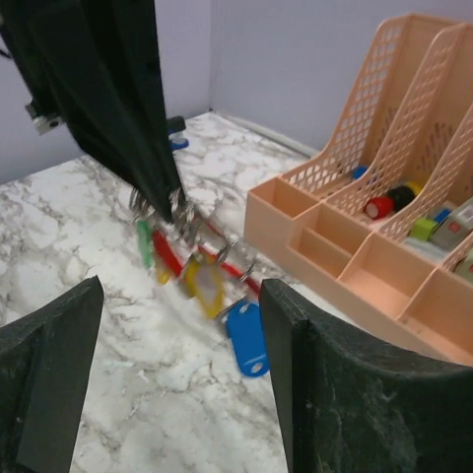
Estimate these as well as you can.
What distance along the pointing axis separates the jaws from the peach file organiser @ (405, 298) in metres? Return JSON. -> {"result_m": 0.161}
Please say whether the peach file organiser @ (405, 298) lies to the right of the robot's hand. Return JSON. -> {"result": true}
